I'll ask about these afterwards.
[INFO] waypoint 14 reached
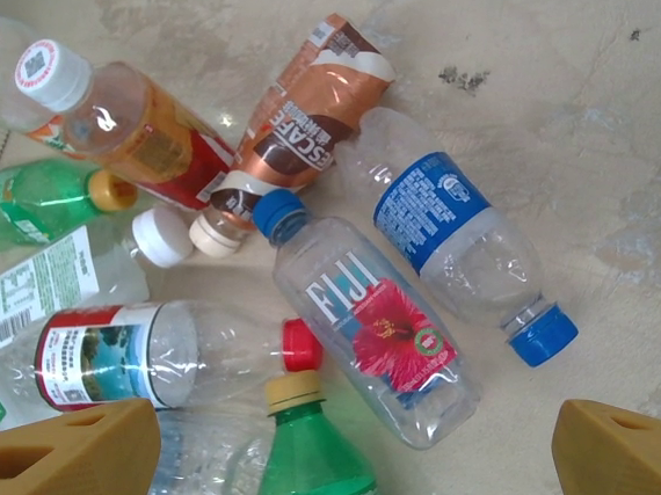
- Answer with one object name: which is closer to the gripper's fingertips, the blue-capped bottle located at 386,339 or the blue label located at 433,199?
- the blue-capped bottle
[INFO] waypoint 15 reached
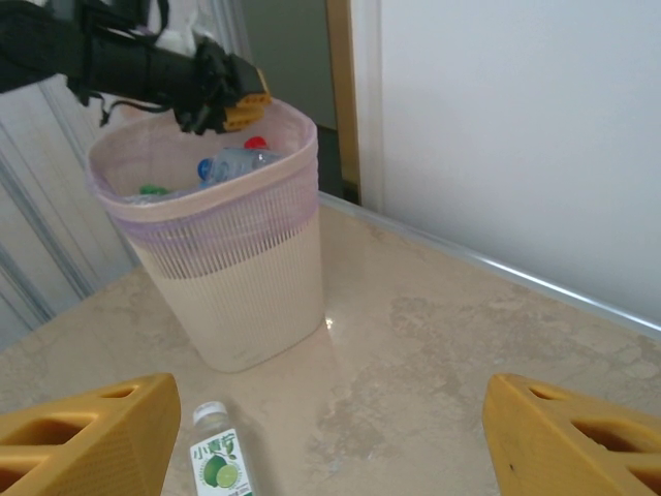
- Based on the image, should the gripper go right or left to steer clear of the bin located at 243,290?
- right
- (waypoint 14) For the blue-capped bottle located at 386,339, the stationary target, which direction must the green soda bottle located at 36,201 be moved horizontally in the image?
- right
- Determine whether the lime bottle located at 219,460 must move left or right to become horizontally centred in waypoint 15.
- right
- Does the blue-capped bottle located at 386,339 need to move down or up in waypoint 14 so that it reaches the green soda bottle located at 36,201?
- up
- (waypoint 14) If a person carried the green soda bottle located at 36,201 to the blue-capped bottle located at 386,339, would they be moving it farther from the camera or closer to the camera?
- closer
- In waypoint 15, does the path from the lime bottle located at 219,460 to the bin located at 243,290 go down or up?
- up
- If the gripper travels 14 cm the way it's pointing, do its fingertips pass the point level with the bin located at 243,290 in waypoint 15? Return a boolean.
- false
